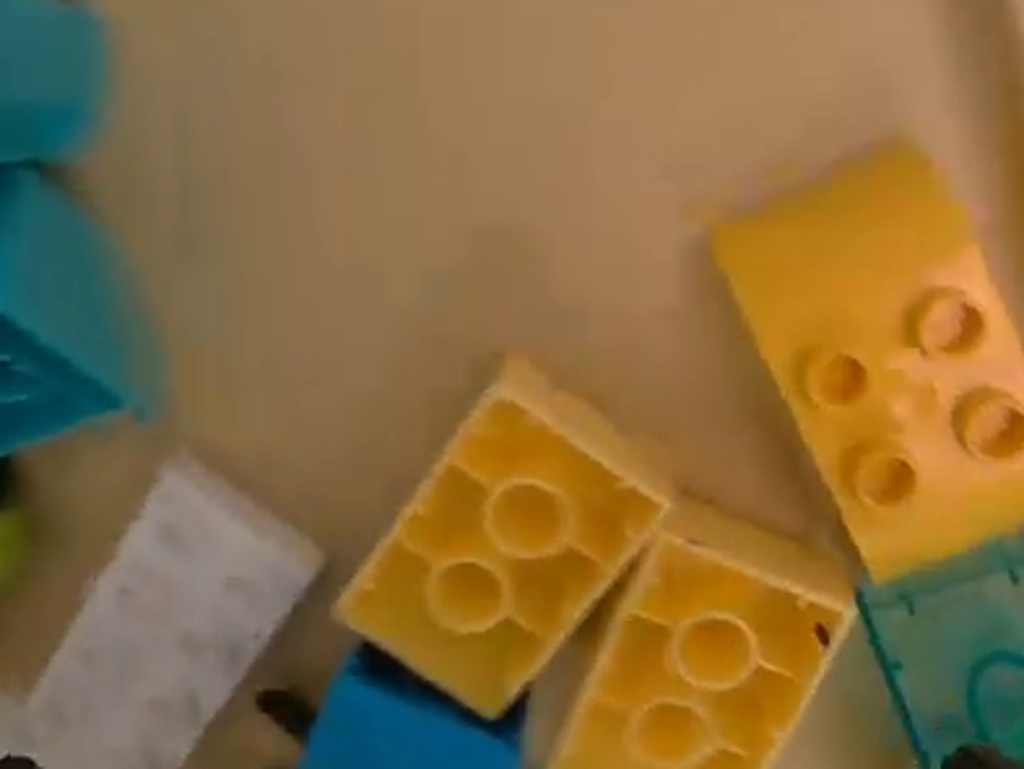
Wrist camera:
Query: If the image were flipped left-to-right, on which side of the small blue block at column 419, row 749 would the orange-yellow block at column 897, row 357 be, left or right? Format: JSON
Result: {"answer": "left"}
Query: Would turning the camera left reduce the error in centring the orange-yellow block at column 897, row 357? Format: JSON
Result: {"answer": "no"}
